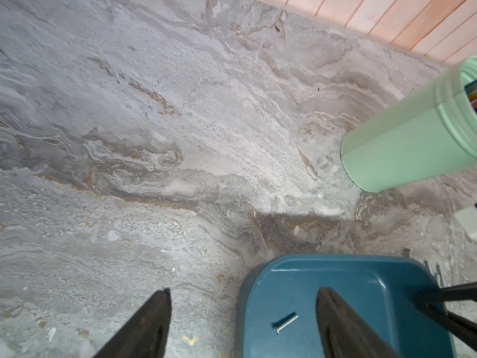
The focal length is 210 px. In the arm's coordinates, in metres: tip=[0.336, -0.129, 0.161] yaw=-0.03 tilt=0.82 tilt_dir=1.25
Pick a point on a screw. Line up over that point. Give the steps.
Screw: at (290, 319)
Going straight down, the gripper lands at: (204, 268)
Error right in the image: about 0.101 m
Error up in the image: about -0.054 m
Image right, in the arm's axes = (cos(yaw), sin(yaw)) = (cos(-0.03), sin(-0.03)) = (1.000, -0.030)
Image up, in the arm's axes = (-sin(yaw), cos(yaw)) = (0.030, 1.000)
Move = error right * image right + error up * image up = 0.101 * (1.000, -0.030) + (-0.054) * (0.030, 1.000) = (0.099, -0.057) m
Goal = tip + move = (0.336, -0.129) + (0.099, -0.057) = (0.435, -0.186) m
Distance to move = sqrt(0.099^2 + (-0.057)^2) = 0.114 m
Lined up already (within 0.02 m)? 0.114 >= 0.02, so no
